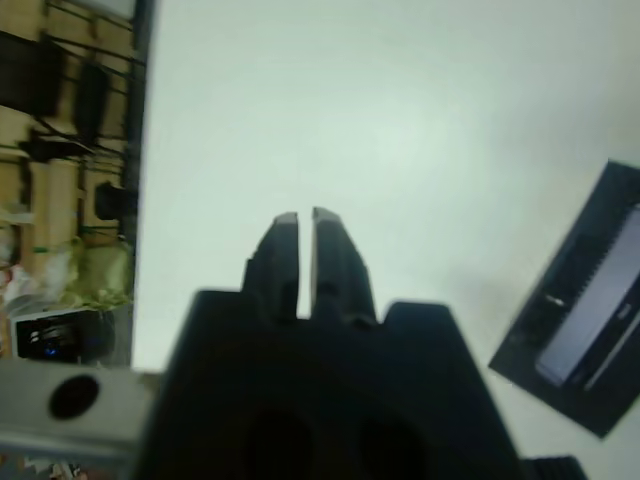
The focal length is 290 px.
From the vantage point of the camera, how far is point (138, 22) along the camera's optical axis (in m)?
1.851

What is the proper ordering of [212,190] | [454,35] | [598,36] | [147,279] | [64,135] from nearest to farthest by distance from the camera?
[598,36]
[454,35]
[212,190]
[147,279]
[64,135]

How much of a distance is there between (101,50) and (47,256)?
51.46 inches

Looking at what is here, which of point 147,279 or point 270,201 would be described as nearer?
point 270,201

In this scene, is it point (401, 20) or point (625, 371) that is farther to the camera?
point (401, 20)

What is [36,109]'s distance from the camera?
1.574m

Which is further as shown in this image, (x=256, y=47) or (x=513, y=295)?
(x=256, y=47)

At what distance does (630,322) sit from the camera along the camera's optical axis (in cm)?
11.6

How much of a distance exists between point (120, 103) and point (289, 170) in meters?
2.148

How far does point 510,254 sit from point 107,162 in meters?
2.317

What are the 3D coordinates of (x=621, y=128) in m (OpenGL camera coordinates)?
(0.152, 0.054, -0.134)

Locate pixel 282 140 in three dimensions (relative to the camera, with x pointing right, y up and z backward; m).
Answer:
(-0.019, 0.095, -0.276)

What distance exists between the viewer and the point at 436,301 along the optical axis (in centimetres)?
19.0

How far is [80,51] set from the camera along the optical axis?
1.689m

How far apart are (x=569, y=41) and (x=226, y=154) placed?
0.952ft

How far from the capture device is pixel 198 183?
0.369 metres

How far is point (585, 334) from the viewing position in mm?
126

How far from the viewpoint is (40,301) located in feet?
5.767

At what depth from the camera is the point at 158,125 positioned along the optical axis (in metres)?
0.434

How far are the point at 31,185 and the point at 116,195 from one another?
18.64 inches

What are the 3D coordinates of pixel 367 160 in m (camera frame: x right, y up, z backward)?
(0.049, 0.061, -0.221)

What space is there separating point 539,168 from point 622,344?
9.1cm

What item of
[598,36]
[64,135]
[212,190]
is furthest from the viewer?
[64,135]
